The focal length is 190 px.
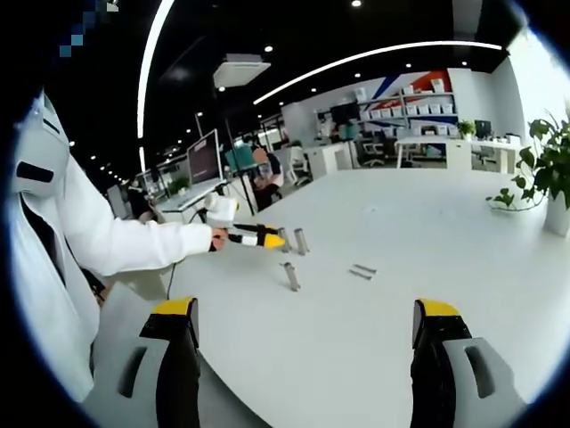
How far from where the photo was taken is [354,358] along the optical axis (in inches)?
7.44

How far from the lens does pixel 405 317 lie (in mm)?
218

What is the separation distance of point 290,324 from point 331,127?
5.274 m

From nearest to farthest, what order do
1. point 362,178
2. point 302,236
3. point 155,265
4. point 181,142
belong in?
point 155,265 < point 302,236 < point 362,178 < point 181,142

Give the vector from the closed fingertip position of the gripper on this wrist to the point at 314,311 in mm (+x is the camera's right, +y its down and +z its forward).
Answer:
(25, 95, 161)

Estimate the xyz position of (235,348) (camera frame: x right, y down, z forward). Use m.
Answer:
(-0.100, 0.211, 0.239)

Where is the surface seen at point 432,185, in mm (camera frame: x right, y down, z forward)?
(564, -133, 634)

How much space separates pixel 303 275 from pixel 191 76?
12.904ft

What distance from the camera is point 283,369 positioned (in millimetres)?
195

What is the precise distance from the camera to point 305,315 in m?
0.283

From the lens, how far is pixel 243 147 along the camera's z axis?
6.447 ft

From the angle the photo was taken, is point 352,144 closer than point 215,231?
No

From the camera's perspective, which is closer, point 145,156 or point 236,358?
point 236,358

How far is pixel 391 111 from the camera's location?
14.231ft

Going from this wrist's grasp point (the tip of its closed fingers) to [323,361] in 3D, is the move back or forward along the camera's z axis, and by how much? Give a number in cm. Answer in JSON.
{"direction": "forward", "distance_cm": 7.1}

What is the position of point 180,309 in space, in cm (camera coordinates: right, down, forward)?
(-8.7, 6.8, 10.7)

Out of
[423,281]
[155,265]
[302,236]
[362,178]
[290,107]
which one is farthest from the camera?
[290,107]

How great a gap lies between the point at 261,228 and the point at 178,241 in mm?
205

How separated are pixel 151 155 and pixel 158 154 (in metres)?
0.197

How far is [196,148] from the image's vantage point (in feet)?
2.836

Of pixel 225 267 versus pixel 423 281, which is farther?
pixel 225 267

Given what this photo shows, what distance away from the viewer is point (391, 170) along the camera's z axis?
0.972 meters

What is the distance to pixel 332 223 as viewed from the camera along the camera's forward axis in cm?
56.4

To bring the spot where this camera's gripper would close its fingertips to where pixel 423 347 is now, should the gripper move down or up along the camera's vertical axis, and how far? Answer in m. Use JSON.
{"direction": "down", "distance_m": 0.017}

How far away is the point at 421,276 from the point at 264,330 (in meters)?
0.290

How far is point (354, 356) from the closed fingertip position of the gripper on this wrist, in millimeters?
156

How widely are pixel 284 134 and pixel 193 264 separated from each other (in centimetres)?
600.0
